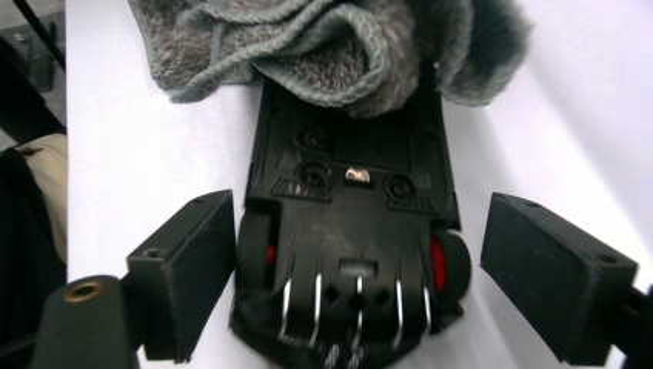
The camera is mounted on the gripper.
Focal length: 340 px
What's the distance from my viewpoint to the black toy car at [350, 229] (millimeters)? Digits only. 97
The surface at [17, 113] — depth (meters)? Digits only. 0.385
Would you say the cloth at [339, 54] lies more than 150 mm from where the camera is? No
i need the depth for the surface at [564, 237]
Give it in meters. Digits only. 0.068
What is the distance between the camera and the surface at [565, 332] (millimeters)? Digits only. 67
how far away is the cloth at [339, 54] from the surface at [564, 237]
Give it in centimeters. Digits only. 7.4
